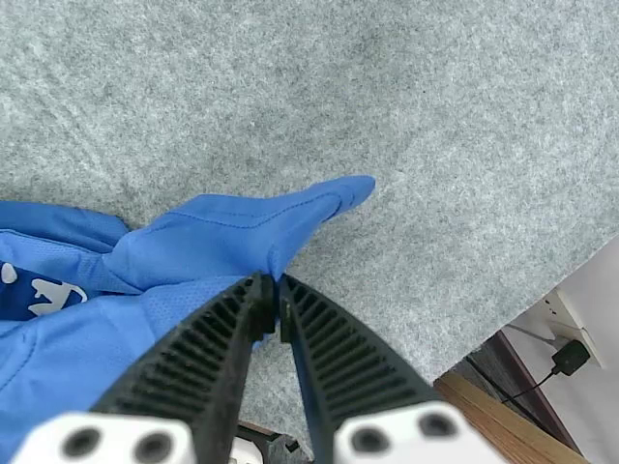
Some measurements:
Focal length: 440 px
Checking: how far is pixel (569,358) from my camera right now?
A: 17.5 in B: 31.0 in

B

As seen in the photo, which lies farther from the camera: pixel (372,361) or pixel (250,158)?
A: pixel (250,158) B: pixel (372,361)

A

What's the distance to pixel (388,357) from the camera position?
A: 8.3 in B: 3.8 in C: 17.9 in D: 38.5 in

B

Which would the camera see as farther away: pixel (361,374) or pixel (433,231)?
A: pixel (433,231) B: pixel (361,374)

A

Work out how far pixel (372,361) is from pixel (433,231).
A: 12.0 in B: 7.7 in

B

